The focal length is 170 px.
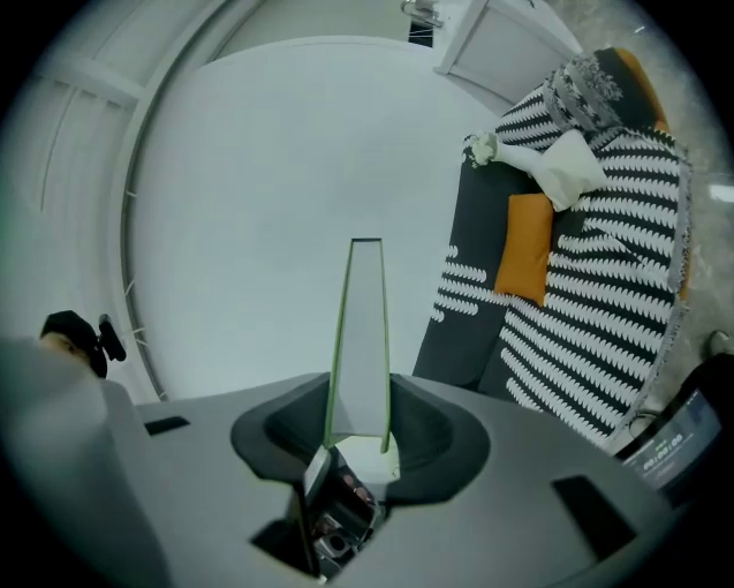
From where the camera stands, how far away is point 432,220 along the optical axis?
2.047ft

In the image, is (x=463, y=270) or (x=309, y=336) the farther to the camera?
(x=309, y=336)

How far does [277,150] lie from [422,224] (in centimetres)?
67.0

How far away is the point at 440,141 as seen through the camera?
0.53 m

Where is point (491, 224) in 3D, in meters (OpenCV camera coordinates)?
(0.454, -0.252, 0.533)

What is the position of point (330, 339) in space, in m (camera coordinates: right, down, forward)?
(-0.167, 0.207, 0.768)

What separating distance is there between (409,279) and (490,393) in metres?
0.59

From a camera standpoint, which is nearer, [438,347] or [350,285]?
[350,285]

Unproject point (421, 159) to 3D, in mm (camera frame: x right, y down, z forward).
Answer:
(211, -518, 558)

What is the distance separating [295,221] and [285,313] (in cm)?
39.5

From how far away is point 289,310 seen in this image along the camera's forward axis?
2.405 feet

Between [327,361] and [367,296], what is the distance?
2.523 ft

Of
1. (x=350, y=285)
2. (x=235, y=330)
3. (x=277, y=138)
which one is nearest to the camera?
(x=350, y=285)

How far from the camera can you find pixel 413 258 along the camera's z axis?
0.67 meters

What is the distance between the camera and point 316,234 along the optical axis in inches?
25.39

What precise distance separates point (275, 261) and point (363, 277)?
26.30 inches

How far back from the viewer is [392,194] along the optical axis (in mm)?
601

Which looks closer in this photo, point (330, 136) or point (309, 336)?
point (330, 136)

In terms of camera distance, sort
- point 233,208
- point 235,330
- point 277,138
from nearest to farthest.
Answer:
point 277,138 < point 233,208 < point 235,330

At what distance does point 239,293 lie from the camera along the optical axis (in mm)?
715

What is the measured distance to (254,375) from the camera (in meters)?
0.85

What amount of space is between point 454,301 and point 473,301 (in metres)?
0.07

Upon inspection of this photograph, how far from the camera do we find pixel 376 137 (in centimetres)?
53.7
